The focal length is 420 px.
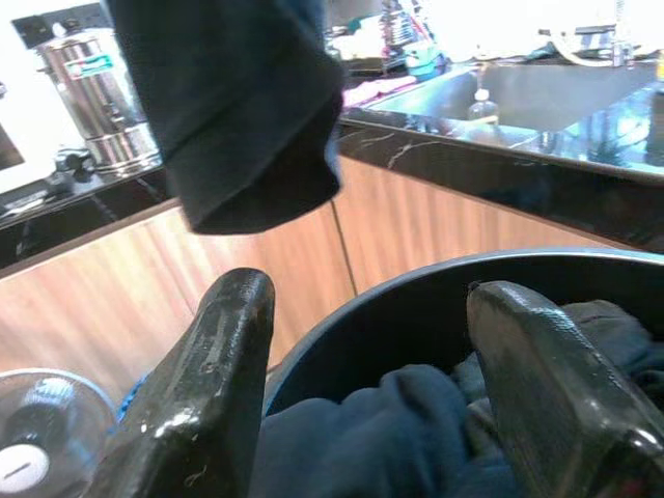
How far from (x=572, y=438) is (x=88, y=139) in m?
1.152

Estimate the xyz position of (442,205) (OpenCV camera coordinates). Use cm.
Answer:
(21.1, -8.6, 80.6)

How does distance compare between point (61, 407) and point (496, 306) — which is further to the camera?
point (61, 407)

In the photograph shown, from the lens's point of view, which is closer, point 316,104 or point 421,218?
point 316,104

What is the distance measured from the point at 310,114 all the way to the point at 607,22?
100.5cm

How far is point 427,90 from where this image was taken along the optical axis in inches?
42.62

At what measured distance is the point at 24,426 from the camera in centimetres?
85.4

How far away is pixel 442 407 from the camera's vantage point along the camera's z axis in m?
0.192

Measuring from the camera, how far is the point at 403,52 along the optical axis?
1.253 m

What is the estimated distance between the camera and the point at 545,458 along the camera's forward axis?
0.068m

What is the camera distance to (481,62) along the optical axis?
1.160 m

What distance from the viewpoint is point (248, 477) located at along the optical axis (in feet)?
0.231

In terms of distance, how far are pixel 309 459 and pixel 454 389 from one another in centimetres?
8.7

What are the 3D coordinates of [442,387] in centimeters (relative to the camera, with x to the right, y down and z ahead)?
(5.3, 6.6, 20.3)

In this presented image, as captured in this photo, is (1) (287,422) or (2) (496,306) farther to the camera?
(1) (287,422)

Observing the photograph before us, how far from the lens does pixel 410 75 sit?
122.2 cm

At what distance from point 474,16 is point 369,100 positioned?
39.1 centimetres
